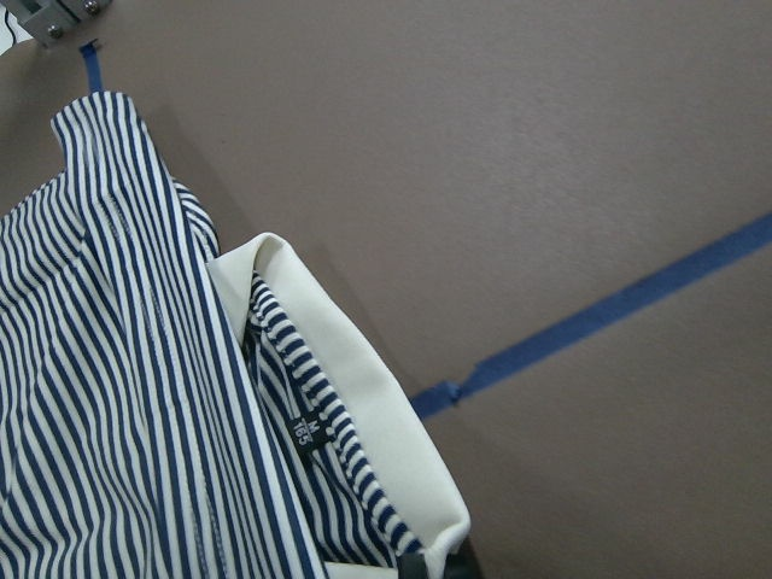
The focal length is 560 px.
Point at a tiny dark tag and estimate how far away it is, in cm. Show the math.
Pixel: (306, 428)
Edge pixels: (303, 416), (315, 448)
Size in pixels = sqrt((315 - 303)**2 + (448 - 416)**2) = 34 px
True size ~ 1.2 cm
Distance from the camera = focal length * true size / size in pixels = 560 * 1.2 / 34 = 19.8 cm
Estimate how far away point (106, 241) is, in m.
0.25
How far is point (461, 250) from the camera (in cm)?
23.0
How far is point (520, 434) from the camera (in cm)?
19.1
